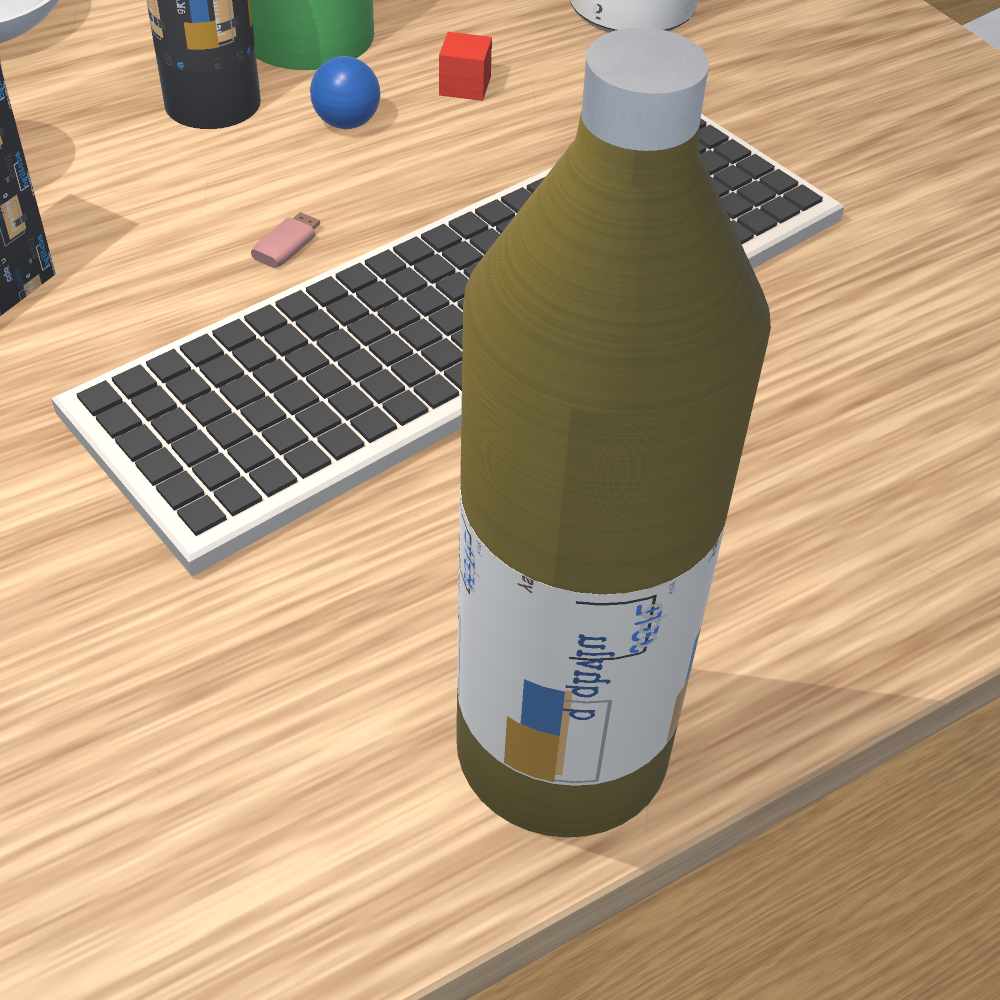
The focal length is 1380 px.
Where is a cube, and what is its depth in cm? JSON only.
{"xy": [465, 66], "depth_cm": 86.6}
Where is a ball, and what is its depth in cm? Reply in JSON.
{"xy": [345, 92], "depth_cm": 82.4}
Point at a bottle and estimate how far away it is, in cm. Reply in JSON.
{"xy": [600, 449], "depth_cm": 37.7}
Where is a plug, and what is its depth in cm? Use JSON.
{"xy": [285, 240], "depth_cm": 76.8}
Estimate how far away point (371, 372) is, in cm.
68.9
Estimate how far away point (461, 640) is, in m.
0.499
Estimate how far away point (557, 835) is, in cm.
54.0
